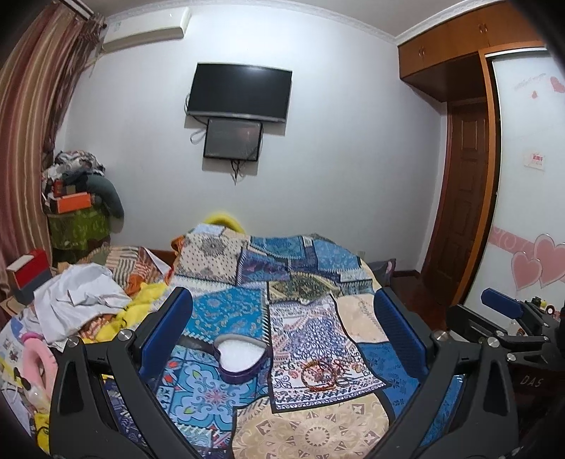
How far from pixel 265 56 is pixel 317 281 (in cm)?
167.8

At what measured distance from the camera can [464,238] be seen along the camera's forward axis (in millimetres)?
1461

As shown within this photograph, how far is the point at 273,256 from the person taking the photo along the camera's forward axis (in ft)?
3.068

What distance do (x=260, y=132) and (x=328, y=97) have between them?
26.01 inches

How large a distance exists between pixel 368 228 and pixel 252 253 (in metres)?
1.360

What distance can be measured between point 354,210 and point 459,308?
1.786 meters

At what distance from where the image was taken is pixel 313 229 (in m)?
1.791

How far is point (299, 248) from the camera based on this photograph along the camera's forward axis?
3.380 ft

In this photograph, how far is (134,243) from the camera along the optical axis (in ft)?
5.032

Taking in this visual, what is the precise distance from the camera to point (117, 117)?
4.005 ft

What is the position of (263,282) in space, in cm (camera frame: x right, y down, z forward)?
(-6.3, 17.3, 66.8)

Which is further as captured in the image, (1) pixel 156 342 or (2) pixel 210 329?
(2) pixel 210 329

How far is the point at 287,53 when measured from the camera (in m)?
1.343

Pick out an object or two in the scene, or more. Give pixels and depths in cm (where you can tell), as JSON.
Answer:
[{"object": "door", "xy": [459, 211], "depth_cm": 156.4}, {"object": "purple heart-shaped box", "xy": [240, 359], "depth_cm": 32.0}, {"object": "cluttered green-covered stand", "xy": [77, 226]}, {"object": "patchwork bedspread", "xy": [300, 424]}]

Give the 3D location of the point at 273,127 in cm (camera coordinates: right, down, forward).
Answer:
(-7.3, -75.1, 150.9)

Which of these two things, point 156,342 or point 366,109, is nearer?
point 156,342

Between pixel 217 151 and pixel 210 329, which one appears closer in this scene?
pixel 210 329

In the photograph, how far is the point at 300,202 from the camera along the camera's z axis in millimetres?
1705
